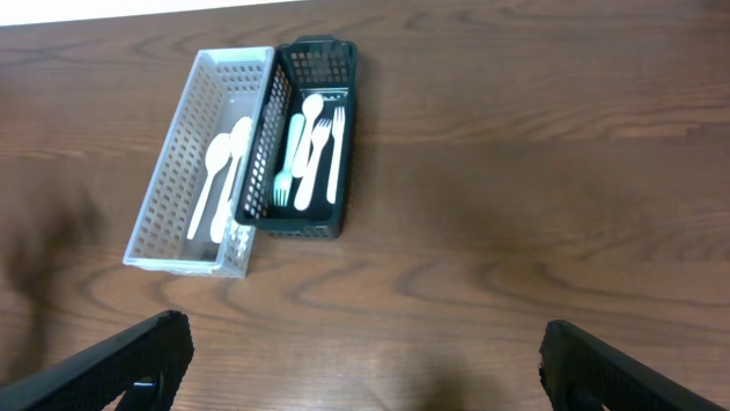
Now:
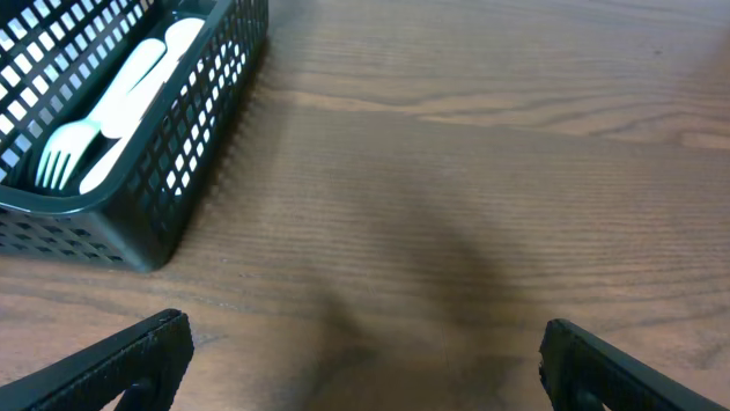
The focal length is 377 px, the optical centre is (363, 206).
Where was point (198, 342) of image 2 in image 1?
[361, 266]
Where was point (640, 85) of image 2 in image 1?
[593, 93]
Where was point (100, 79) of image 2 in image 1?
[279, 145]
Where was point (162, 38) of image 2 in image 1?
[301, 112]
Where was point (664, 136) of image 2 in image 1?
[599, 131]
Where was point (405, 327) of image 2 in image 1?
[445, 253]
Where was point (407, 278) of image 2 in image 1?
[445, 232]
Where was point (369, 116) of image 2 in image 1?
[420, 145]
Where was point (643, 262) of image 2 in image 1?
[567, 213]
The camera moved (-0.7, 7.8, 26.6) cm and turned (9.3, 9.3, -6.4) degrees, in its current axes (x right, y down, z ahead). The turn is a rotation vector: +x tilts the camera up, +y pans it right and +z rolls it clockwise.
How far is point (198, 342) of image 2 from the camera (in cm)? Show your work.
In image 1: (361, 266)
Lens distortion: small
Without the rotation = (361, 266) rotated by (-9.3, -9.3, 6.4) degrees = (287, 328)
Parallax in x = 287 − 198 = 89 px
Pixels from centre = 287 − 363 = -76 px
Depth = (focal length × move right − pixels from centre × move ahead) / parallax = (377 × (-0.7) − (-76) × 26.6) / 89 = (-263.9 − (-2021.6)) / 89 = 1757.7 / 89 = 19.7 cm
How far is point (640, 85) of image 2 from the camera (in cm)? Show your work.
In image 1: (593, 93)
Lens distortion: small
Without the rotation = (593, 93) rotated by (-9.3, -9.3, 6.4) degrees = (518, 183)
Parallax in x = 518 − 640 = -122 px
Pixels from centre = 518 − 363 = 155 px
Depth = (focal length × move right − pixels from centre × move ahead) / parallax = (377 × (-0.7) − 155 × 26.6) / (-122) = (-263.9 − 4123) / (-122) = -4386.9 / (-122) = 36.0 cm
